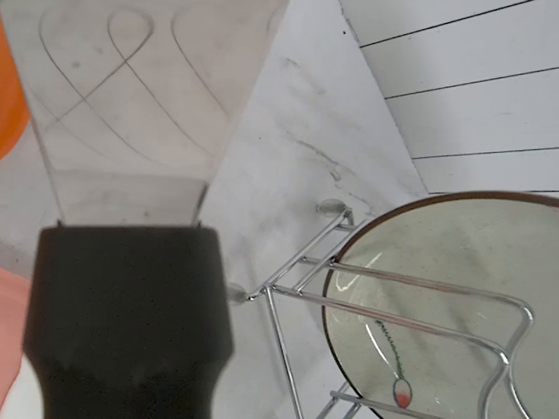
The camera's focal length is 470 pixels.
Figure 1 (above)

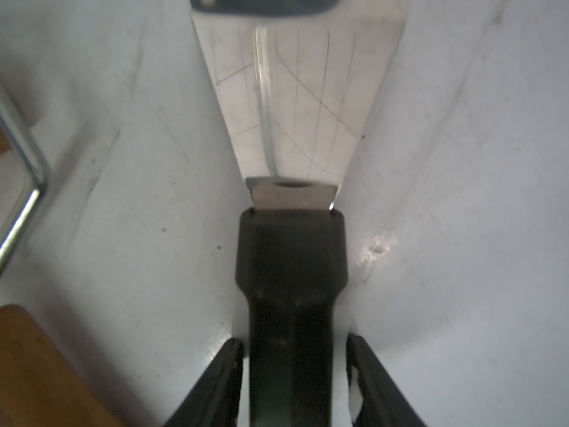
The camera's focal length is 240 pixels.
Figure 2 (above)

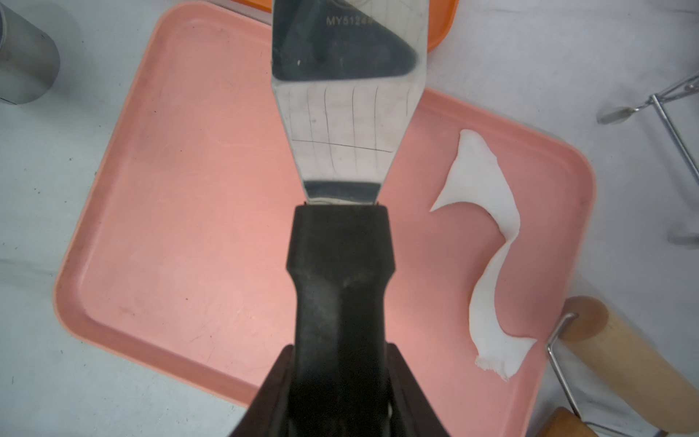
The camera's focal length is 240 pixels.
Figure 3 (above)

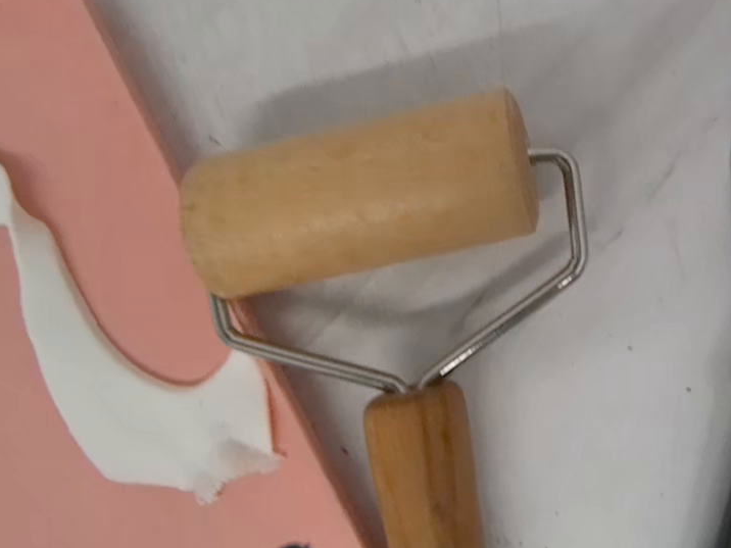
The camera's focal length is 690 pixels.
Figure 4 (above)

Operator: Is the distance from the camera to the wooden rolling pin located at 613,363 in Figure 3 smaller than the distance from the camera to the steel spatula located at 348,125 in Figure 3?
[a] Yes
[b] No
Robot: [b] No
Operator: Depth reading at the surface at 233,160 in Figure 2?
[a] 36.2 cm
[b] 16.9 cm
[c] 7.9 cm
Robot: [c] 7.9 cm
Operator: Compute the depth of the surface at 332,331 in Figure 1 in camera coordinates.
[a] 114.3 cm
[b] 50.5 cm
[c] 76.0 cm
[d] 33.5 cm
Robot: [d] 33.5 cm
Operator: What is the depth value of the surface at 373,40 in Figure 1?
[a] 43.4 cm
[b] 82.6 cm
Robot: [a] 43.4 cm
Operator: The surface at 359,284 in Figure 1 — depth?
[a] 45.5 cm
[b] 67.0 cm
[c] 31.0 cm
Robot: [c] 31.0 cm
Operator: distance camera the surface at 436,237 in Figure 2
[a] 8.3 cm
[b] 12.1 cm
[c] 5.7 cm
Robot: [a] 8.3 cm
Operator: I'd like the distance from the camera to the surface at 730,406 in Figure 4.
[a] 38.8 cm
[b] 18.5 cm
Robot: [b] 18.5 cm
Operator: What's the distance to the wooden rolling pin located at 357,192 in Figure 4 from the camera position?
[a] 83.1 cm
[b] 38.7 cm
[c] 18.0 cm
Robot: [c] 18.0 cm
